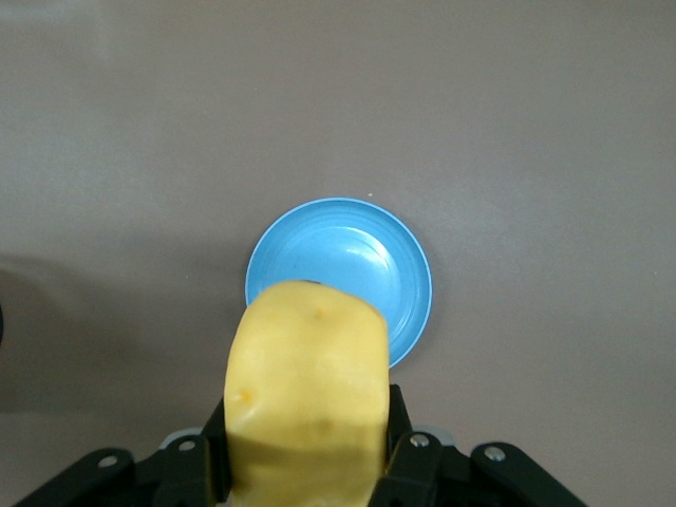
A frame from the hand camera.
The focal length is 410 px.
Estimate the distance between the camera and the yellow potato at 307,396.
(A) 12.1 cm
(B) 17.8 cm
A
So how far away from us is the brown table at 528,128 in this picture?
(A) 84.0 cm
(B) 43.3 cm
B
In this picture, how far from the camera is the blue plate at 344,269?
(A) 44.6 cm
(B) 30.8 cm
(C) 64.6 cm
A
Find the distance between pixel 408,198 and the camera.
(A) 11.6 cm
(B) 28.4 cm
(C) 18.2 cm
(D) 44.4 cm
D
